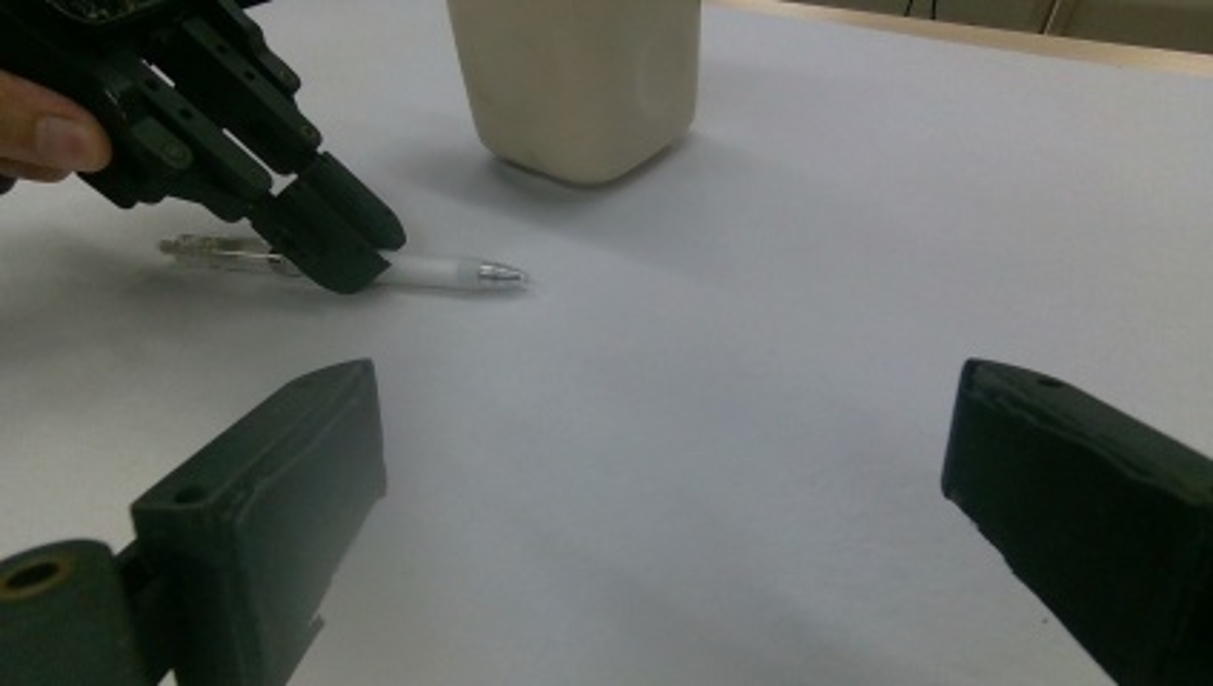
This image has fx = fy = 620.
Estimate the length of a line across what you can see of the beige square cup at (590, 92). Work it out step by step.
Actual size ~ 9.5 cm
Endpoints: (467, 92), (696, 92)
Size in the image = 696 - 467 = 229 px
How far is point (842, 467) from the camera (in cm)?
15.3
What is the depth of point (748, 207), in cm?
23.9
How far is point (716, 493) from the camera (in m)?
0.150
